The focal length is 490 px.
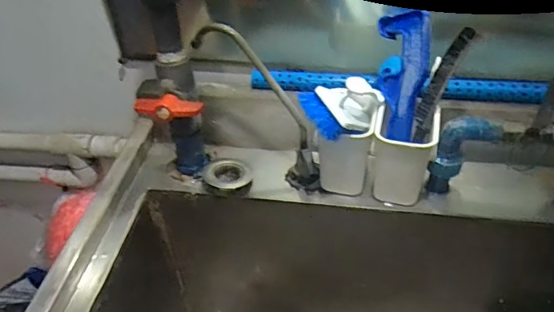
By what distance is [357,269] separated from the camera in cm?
98.6

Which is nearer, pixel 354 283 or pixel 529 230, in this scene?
pixel 529 230

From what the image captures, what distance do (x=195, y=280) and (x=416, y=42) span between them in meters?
0.61

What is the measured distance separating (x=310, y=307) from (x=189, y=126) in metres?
0.52

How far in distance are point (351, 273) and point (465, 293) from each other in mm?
216

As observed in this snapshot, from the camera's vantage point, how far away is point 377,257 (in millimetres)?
983

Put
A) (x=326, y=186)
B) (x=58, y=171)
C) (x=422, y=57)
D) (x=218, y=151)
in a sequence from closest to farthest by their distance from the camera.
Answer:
(x=422, y=57) → (x=326, y=186) → (x=218, y=151) → (x=58, y=171)

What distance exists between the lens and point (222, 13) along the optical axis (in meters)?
0.78

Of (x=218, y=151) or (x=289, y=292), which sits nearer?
(x=218, y=151)

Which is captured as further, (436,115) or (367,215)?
(367,215)

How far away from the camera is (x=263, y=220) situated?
0.98 meters

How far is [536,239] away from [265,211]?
0.48m

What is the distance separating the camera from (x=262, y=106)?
70.7 cm

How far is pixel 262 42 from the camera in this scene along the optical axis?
0.66 meters

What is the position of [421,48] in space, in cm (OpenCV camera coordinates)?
(16.9, -12.6, 56.8)

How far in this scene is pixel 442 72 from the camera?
57.0 cm

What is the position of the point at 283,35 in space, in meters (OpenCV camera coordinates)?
(0.009, -0.166, 0.669)

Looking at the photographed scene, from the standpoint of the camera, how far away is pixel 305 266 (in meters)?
0.99

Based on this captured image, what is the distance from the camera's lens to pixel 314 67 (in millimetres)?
684

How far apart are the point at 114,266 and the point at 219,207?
37.9cm

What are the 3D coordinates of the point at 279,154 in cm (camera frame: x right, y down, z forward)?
(0.3, -0.2, 70.6)

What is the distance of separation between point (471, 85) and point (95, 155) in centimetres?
62.4

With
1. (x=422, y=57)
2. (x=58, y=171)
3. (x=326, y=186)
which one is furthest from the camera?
(x=58, y=171)
